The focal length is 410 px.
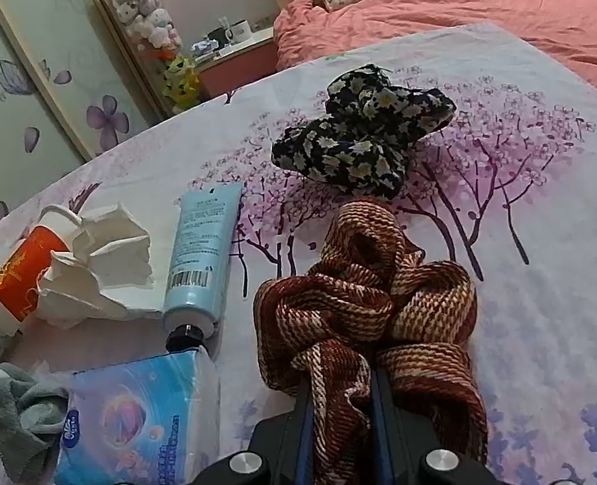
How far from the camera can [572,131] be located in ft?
0.545

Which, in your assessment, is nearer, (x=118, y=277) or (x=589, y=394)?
(x=589, y=394)

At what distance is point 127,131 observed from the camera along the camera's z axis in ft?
5.903

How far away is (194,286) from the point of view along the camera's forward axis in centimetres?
16.2

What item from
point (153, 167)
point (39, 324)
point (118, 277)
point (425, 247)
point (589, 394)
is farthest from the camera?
point (153, 167)

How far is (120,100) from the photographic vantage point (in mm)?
1790

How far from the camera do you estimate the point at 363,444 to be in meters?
0.094

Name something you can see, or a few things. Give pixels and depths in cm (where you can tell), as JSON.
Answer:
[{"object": "blue tissue pack", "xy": [137, 429]}, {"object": "light blue tube", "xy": [204, 257], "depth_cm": 17.6}, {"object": "black flowered scrunchie", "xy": [363, 131], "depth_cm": 17.9}]

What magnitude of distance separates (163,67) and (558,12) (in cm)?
176.1

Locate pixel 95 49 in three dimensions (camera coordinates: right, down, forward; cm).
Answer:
(-99.4, -93.6, 163.5)

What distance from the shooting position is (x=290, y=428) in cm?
8.4

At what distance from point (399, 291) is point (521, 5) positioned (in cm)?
145.8

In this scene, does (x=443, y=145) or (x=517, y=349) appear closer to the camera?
(x=517, y=349)

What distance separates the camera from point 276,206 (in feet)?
0.666

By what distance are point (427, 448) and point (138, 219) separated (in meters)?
0.233

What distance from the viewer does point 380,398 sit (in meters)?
0.091

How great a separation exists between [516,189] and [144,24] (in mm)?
2040

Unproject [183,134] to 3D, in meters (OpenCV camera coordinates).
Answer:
(-0.101, -0.094, 0.338)
